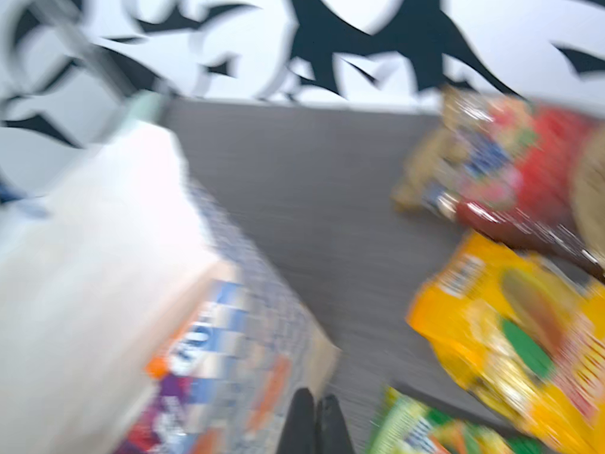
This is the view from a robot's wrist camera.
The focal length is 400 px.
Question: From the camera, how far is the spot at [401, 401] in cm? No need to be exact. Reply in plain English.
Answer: That's 40 cm.

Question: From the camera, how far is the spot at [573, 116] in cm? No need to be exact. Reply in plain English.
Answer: That's 43 cm.

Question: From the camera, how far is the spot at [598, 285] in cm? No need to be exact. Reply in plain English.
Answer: That's 36 cm.

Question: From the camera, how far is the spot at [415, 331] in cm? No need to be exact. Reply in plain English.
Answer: That's 45 cm.

